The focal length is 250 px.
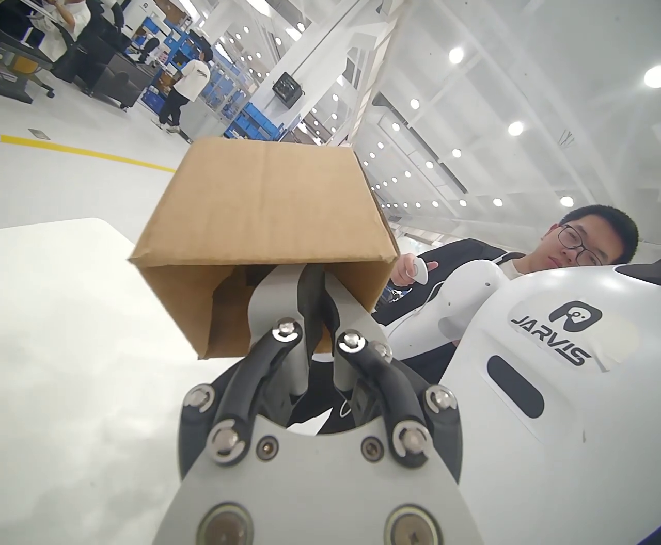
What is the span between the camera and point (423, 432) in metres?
0.06

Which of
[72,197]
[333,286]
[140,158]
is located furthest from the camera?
[140,158]

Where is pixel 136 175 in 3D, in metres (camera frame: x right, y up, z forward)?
(-1.917, 1.032, 2.443)

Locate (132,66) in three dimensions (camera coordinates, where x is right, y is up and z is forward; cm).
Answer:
(-262.5, 289.1, 310.5)

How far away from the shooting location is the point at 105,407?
14.70 inches

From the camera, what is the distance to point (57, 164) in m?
1.65

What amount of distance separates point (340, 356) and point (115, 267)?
72.4cm

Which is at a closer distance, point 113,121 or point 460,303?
point 460,303

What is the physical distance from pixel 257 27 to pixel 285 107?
2.29m

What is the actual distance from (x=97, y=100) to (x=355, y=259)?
4814mm

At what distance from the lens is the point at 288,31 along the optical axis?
197.53 inches

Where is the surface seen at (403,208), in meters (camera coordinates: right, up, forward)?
(2.395, 2.002, 7.317)

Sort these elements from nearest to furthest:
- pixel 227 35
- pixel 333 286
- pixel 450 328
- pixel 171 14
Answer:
pixel 333 286
pixel 450 328
pixel 171 14
pixel 227 35

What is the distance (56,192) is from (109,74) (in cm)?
274.5

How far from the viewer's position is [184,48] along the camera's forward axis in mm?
4396

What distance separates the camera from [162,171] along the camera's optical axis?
3027 millimetres

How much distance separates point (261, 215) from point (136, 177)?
10.311 ft

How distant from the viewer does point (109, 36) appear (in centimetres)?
263.7

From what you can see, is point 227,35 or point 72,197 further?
point 227,35

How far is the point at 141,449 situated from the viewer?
36.8cm

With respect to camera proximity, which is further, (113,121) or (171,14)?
(171,14)

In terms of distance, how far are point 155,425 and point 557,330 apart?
57.1 cm

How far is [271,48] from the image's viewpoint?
5.32 meters
